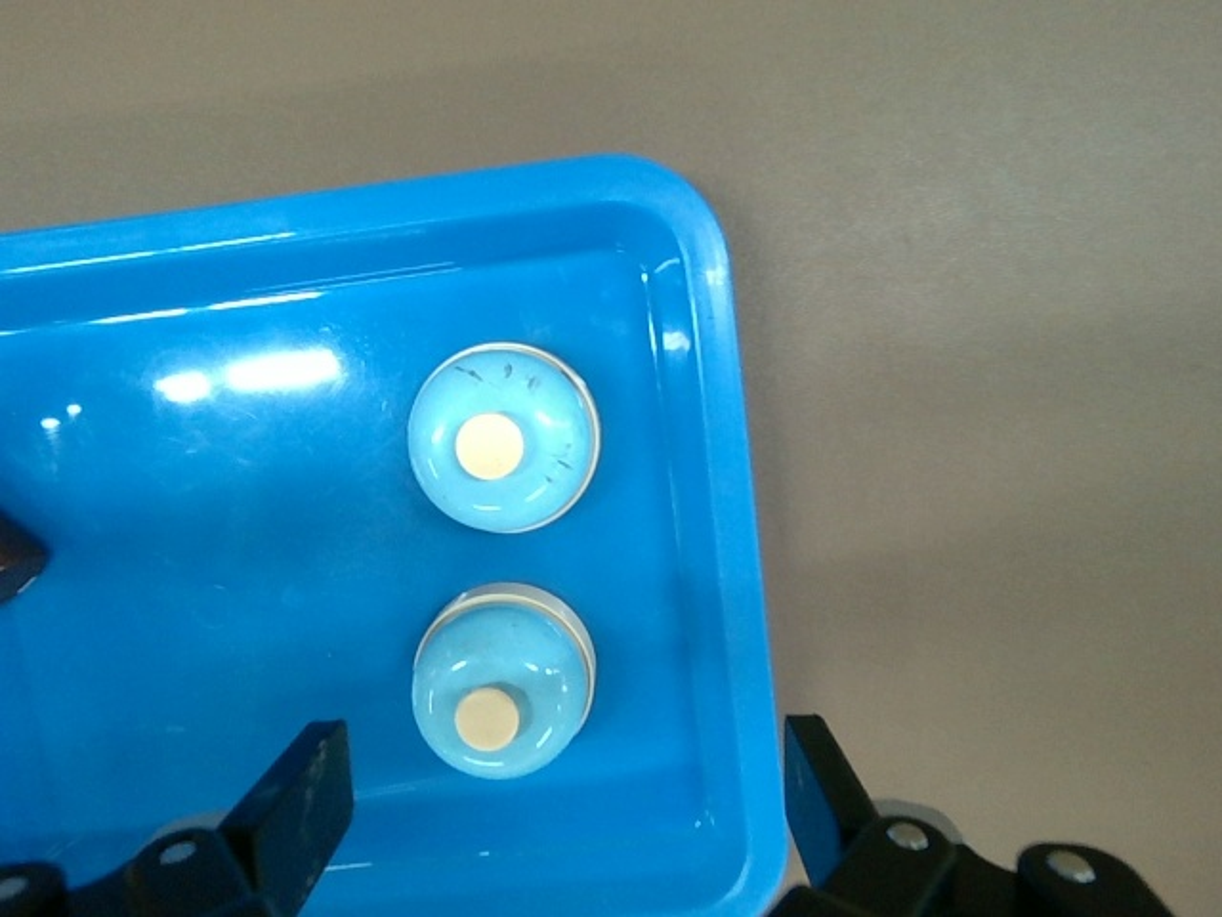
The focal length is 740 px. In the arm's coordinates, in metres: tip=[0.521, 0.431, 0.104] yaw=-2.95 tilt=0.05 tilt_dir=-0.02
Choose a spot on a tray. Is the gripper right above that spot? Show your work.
Tray: pixel (214, 367)
Spot straight below the gripper: (595, 596)
Gap right in the image: about -0.134 m
Gap up in the image: about 0.083 m
Image right, in the arm's axes = (cos(yaw), sin(yaw)) = (cos(-2.95), sin(-2.95)) = (-0.982, -0.190)
Image up, in the arm's axes = (-sin(yaw), cos(yaw)) = (0.190, -0.982)
Move = gap right * image right + gap up * image up = -0.134 * (-0.982, -0.190) + 0.083 * (0.190, -0.982) = (0.147, -0.056) m
Target = tip + move = (0.521, 0.431) + (0.147, -0.056) = (0.668, 0.375) m
Distance to move = sqrt(0.147^2 + (-0.056)^2) = 0.157 m
Lined up (within 0.02 m)? 0.157 >= 0.02, so no
